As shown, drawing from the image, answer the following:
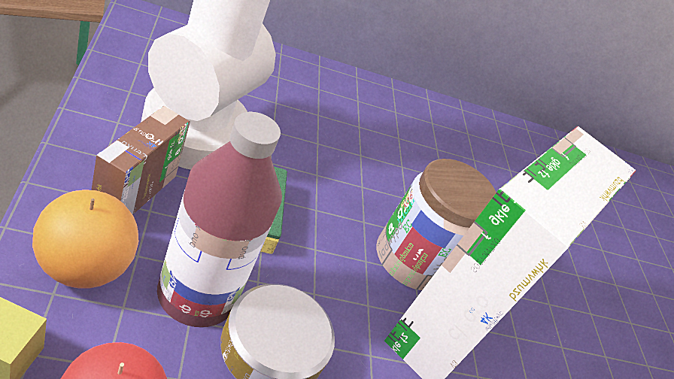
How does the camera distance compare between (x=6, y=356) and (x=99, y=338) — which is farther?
(x=99, y=338)

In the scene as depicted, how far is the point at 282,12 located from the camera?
0.80 meters

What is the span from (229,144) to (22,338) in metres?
0.18

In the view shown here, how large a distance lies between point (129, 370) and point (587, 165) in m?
0.36

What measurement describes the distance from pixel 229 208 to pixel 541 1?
55.0 cm

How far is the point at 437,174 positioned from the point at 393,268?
0.329ft

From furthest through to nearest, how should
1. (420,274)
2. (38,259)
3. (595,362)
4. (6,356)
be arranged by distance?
1. (595,362)
2. (420,274)
3. (38,259)
4. (6,356)

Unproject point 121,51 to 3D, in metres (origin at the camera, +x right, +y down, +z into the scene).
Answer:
(-0.236, -0.151, 0.710)

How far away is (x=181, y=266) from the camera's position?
1.534 ft

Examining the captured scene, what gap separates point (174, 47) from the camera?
0.55 meters

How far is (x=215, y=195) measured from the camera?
1.380 feet

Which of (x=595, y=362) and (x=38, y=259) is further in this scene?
(x=595, y=362)

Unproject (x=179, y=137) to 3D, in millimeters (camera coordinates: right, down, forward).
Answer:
(-136, -45, 561)

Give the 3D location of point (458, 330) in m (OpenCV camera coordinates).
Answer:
(0.095, 0.110, 0.505)

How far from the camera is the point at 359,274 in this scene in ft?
1.99

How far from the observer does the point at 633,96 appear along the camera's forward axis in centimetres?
89.7

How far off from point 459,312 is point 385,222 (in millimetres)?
188

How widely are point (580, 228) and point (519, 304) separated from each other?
0.24 metres

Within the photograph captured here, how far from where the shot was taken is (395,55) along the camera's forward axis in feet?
2.78

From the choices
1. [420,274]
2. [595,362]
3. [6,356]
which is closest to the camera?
[6,356]

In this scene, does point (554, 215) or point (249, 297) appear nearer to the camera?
point (554, 215)

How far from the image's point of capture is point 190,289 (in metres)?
0.48

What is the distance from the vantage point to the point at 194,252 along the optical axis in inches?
17.77
